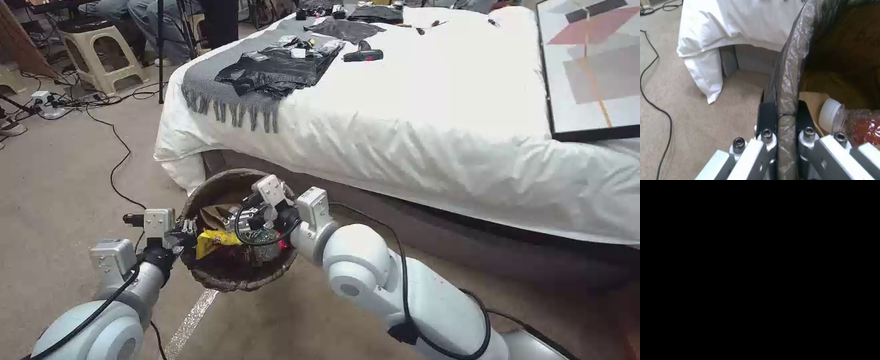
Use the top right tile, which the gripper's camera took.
Q1. Please tell me whether point (657, 25) or point (648, 132) is farther from the camera.
A: point (648, 132)
B: point (657, 25)
A1. B

Q2. Now determine: point (826, 64) or point (687, 13), which is farther from the camera?
A: point (826, 64)
B: point (687, 13)
A2. B

Q3. Let me know the depth of point (656, 125).
A: 0.69 metres
B: 1.02 metres
A3. A

Q4. What is the depth value of point (748, 126)?
A: 0.42 metres
B: 0.68 metres
C: 1.80 metres
D: 1.10 metres
A4. B

Q5. i need the depth for point (665, 22)
A: 3.30 metres
B: 5.22 metres
C: 2.08 metres
D: 1.31 metres
A5. D

Q6. Measure the straight-line distance from point (648, 132) to point (826, 64).
A: 0.37 metres
B: 1.65 metres
C: 0.78 metres
D: 0.18 metres
A6. C

Q7. Using depth, how far is point (748, 126) from point (665, 22)?
A: 1.17 metres
B: 0.42 metres
C: 0.70 metres
A7. A

